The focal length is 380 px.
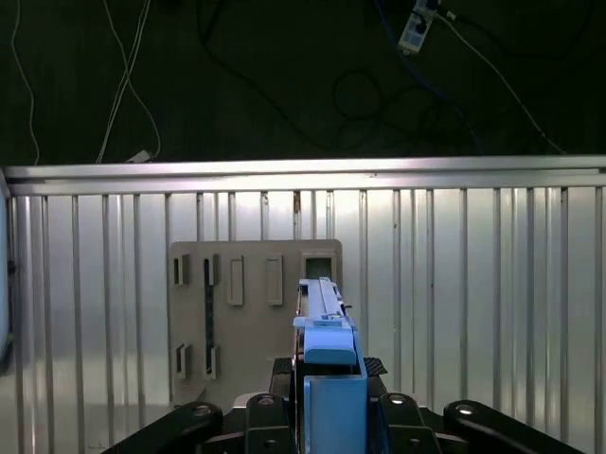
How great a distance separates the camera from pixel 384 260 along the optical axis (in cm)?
45.3

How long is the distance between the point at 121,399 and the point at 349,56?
47.19 inches

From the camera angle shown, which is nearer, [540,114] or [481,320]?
[481,320]

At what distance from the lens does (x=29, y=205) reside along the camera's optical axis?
0.470 metres

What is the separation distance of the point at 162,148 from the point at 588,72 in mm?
1461

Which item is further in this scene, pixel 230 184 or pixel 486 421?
pixel 230 184

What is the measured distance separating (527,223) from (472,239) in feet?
0.222

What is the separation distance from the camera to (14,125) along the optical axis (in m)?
1.323

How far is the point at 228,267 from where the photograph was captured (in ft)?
1.461

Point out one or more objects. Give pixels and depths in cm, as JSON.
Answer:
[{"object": "disk", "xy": [327, 326], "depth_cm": 14.7}, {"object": "table", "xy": [492, 303], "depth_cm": 44.6}]

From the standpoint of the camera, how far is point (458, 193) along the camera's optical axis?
447 millimetres

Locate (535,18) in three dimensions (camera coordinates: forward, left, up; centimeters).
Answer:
(123.8, -78.2, 71.0)

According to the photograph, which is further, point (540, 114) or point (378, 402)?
point (540, 114)

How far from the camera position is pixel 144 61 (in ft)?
4.283

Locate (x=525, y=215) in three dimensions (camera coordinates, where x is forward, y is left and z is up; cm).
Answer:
(44.4, -26.7, 1.9)

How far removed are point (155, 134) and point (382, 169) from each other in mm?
1080

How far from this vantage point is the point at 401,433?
0.317 feet

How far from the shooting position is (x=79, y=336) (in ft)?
1.544
